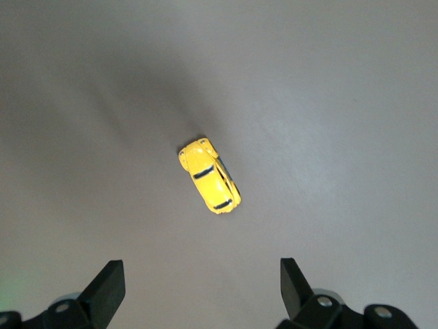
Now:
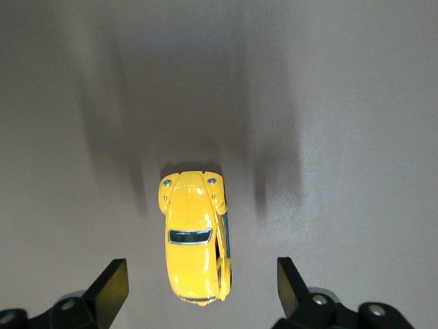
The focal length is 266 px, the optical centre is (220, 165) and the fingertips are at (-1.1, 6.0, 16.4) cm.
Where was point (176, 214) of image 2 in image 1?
[193, 166]
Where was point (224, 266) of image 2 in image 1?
[229, 182]
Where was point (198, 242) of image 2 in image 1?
[209, 173]
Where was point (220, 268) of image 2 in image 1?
[226, 182]
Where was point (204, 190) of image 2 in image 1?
[201, 149]
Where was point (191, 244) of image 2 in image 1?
[206, 175]
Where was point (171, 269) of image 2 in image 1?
[202, 192]
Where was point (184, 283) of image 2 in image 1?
[210, 195]
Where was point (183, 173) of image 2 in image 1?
[187, 145]
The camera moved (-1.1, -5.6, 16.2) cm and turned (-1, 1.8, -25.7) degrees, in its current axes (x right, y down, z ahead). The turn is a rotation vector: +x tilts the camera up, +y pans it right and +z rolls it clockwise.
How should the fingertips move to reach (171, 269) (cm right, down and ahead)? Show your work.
Match in image 1: (202, 192)
Lens distortion: small
Corrected for the turn = (202, 192) rotated by (1, -1.8, 25.7) degrees = (185, 175)
Shift in y = 175 - 269 = -94 px
Pixels from centre = 175 - 165 = 10 px
Depth = (focal length * move down - pixels from centre * move ahead) / shift = (266 * (-5.6) - 10 * 16.2) / (-94) = (-1489.6 - 162) / (-94) = -1651.6 / (-94) = 17.6 cm
Right of the camera = (x - centre x) * depth / focal length = (171 - 220) * 17.6 / 266 = -3.2 cm
Down from the camera = (y - centre y) * depth / focal length = (269 - 165) * 17.6 / 266 = 6.9 cm
Offset = (right, down, depth) - fingertips = (-3.2, 6.9, 17.6) - (-1.1, 6.0, 16.4) = (-2.1, 0.9, 1.2) cm
Between the fingers? maybe
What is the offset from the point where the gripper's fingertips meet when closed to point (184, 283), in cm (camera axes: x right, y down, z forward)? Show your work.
Match in image 1: (210, 195)
Lens distortion: small
Corrected for the turn = (210, 195) rotated by (1, -1.8, 25.7) degrees = (191, 181)
Shift in y = 181 - 283 = -102 px
Pixels from centre = 181 - 165 = 16 px
Depth = (focal length * move down - pixels from centre * move ahead) / shift = (266 * (-5.6) - 16 * 16.2) / (-102) = (-1489.6 - 259.2) / (-102) = -1748.8 / (-102) = 17.1 cm
Right of the camera = (x - centre x) * depth / focal length = (184 - 220) * 17.1 / 266 = -2.3 cm
Down from the camera = (y - centre y) * depth / focal length = (283 - 165) * 17.1 / 266 = 7.6 cm
Offset = (right, down, depth) - fingertips = (-2.3, 7.6, 17.1) - (-1.1, 6.0, 16.4) = (-1.2, 1.6, 0.7) cm
Between the fingers? maybe
